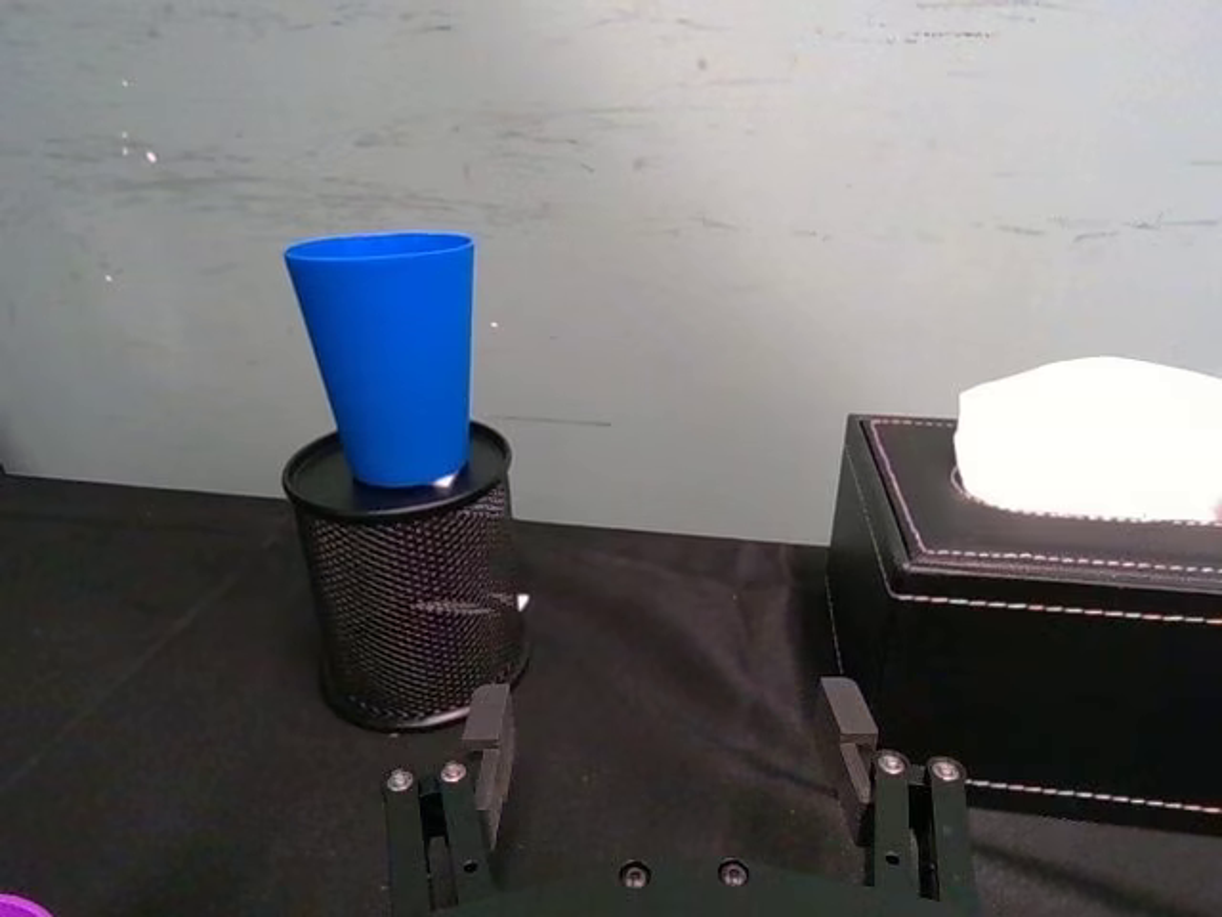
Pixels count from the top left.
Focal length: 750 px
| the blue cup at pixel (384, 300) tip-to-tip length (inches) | 3.7 |
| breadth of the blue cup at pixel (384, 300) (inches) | 1.9 |
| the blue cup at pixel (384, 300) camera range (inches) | 9.0 |
